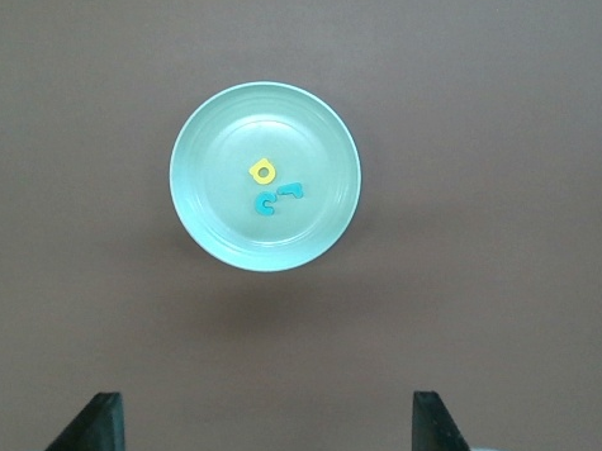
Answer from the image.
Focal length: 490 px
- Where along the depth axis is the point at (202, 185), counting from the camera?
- 53 cm
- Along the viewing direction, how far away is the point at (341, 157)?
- 51 cm
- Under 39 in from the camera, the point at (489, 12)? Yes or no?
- Yes
